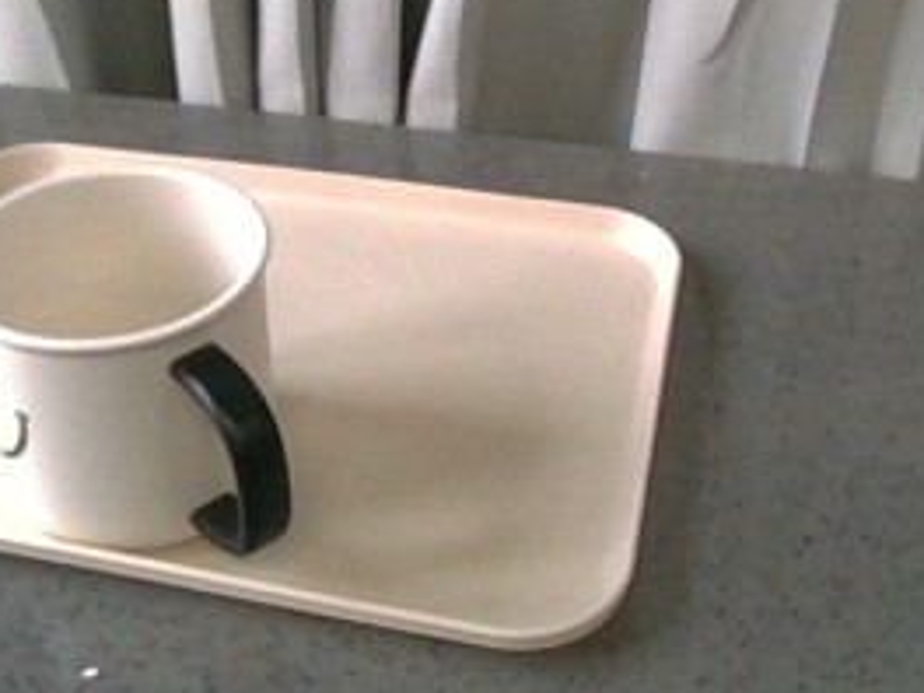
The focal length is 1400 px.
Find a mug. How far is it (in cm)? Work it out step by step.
Position in the image: (103, 288)
Opposite edges: (97, 171), (129, 548)
Size in the image = √((129 − 97)² + (548 − 171)²) = 378 px
Real size ≈ 12.0 cm
Distance from the camera = focal length × real size ÷ size in the image = 1400 × 12.0 ÷ 378 = 44.4 cm
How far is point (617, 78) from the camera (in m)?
0.645
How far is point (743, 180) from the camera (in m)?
0.624
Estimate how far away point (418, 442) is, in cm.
47.3
